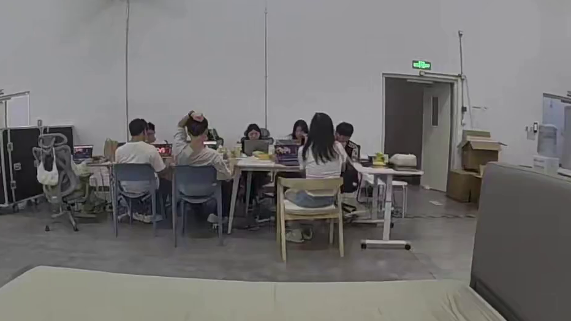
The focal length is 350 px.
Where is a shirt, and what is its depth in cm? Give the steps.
Pixel: (207, 155)
Endpoints: (174, 142), (230, 178)
Size in the image = √((230 - 174)² + (178 - 142)²) = 67 px
Physical size ≈ 61.9 cm
Depth = focal length · physical size / size in the image = 350 · 61.9 / 67 = 323.4 cm
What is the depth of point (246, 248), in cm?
329.3
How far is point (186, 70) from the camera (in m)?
5.831
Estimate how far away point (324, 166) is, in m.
2.818
